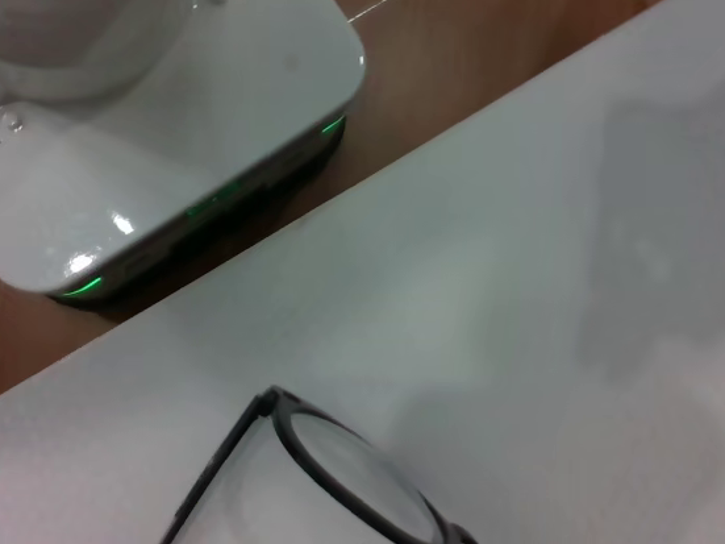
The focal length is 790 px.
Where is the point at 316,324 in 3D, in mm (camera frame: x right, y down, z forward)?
(-14, 16, 240)

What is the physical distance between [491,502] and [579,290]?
7.2 cm

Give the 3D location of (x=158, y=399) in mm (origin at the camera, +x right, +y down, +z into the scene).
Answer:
(-59, 37, 232)

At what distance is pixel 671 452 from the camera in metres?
0.26

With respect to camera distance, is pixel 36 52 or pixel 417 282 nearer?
pixel 417 282

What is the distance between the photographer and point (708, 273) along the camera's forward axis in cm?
26.1

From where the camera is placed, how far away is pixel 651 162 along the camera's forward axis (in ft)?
0.84

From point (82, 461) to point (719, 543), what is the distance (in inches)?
7.89

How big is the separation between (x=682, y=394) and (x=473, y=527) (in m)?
0.08

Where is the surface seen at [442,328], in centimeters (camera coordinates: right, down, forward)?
(2.5, 1.8, 24.6)

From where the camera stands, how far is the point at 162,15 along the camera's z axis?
1.970ft

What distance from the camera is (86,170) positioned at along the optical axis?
0.62 meters

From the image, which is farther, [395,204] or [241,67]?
[241,67]

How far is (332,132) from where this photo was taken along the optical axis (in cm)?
74.8

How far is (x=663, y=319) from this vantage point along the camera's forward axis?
25.8 cm

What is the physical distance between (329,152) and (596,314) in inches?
23.10

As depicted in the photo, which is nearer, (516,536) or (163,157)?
(516,536)

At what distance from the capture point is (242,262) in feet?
0.78

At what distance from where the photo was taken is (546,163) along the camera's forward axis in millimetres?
251

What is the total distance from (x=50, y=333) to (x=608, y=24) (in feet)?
2.23

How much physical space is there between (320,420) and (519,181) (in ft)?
0.32
